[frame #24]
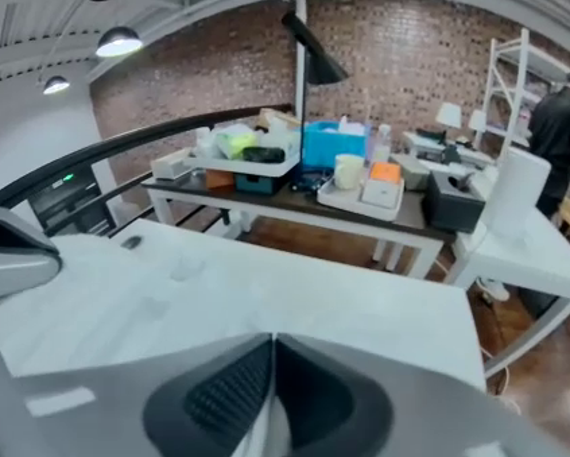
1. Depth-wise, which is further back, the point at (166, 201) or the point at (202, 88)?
Looks like the point at (202, 88).
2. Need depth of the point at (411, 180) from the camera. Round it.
Depth: 0.6 m.
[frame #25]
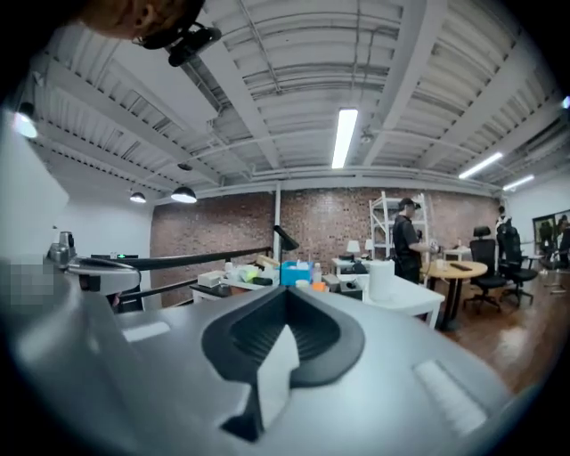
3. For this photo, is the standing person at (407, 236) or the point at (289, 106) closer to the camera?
The standing person at (407, 236), it seems.
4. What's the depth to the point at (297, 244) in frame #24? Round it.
About 1.6 m.
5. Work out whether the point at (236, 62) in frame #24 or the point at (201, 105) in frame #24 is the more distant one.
The point at (201, 105) in frame #24, it's more distant.
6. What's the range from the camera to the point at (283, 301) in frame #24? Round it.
The depth is 0.3 m.
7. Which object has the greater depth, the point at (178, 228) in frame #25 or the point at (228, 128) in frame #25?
That would be the point at (178, 228) in frame #25.
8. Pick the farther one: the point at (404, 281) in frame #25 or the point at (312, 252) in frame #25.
The point at (312, 252) in frame #25 is farther.
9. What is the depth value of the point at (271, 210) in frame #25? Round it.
Roughly 3.2 m.
